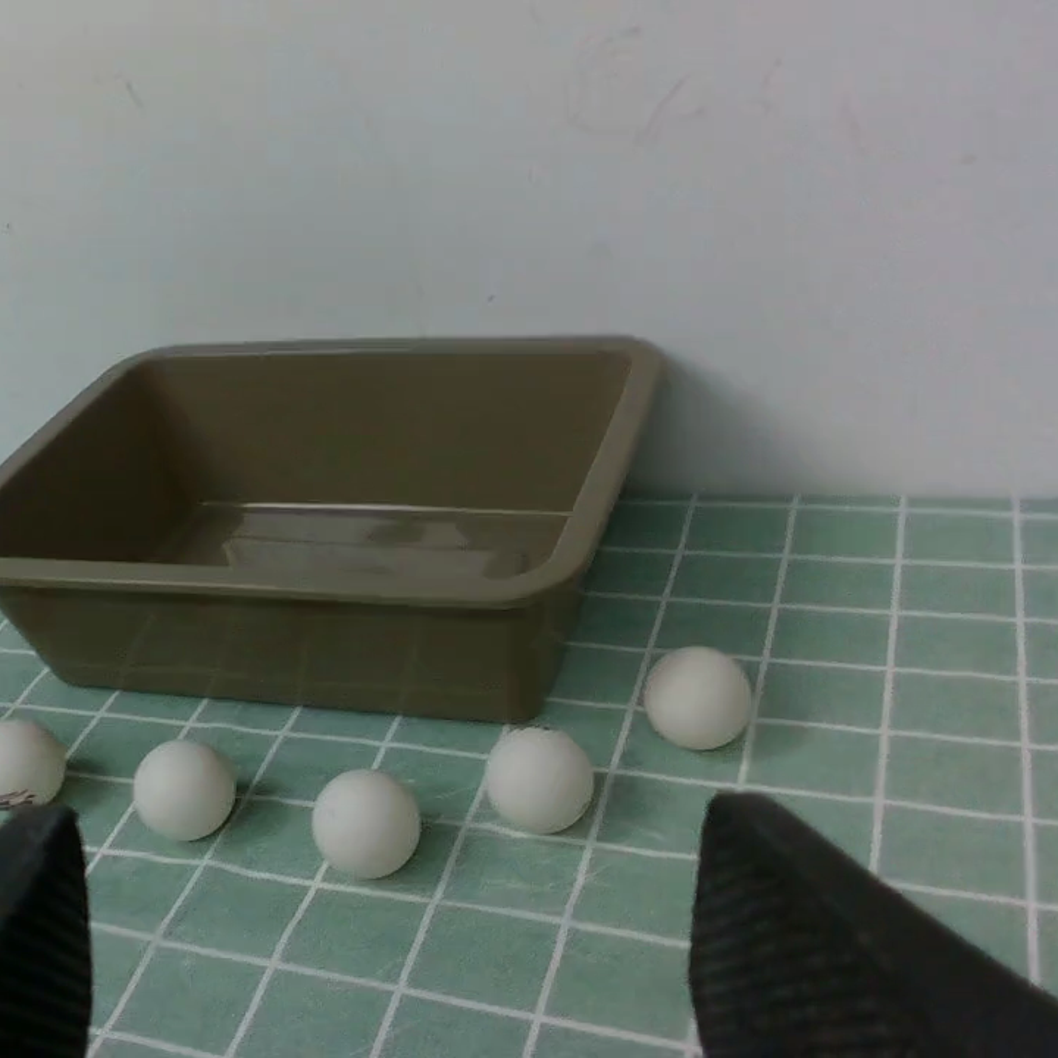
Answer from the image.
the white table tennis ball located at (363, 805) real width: 3.9 cm
